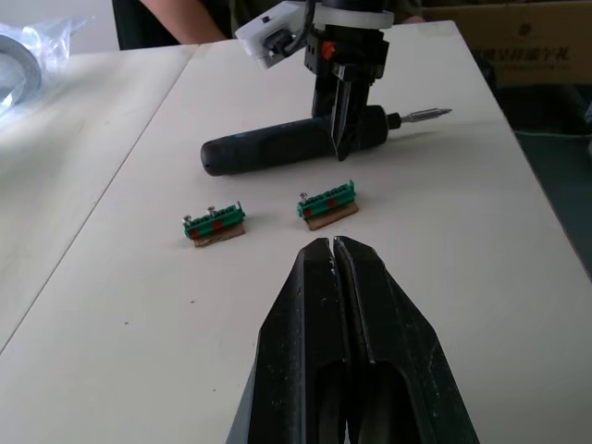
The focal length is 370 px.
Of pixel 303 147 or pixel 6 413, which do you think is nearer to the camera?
pixel 6 413

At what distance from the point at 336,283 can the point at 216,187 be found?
27.9cm

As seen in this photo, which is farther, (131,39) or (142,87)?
(131,39)

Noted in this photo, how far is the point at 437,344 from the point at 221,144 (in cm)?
29.4

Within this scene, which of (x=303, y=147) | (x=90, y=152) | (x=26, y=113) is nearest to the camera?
(x=303, y=147)

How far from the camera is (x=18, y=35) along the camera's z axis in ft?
1.43

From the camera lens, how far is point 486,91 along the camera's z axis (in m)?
0.38

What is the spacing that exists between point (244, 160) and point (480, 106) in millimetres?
239

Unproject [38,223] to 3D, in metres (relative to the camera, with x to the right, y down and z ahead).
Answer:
(-0.239, 0.002, 0.333)

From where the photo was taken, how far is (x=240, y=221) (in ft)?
0.97

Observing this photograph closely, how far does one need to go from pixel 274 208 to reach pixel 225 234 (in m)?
0.05

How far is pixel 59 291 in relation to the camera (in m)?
0.28

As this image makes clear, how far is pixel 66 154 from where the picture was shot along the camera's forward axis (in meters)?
0.41

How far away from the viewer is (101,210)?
33.5cm

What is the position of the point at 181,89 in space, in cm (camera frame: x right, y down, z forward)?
(-15.2, -17.4, 47.9)

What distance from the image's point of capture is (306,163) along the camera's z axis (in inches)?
13.32

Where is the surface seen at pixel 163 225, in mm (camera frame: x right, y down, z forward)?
(-114, 4, 310)

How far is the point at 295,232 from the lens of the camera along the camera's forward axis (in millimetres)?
286

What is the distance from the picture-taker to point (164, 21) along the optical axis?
0.60m

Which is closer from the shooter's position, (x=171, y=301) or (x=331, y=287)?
(x=331, y=287)

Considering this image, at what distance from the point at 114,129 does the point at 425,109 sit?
353 millimetres

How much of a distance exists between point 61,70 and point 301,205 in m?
0.47

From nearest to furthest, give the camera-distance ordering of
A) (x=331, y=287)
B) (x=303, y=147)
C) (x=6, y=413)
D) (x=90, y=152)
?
(x=331, y=287), (x=6, y=413), (x=303, y=147), (x=90, y=152)
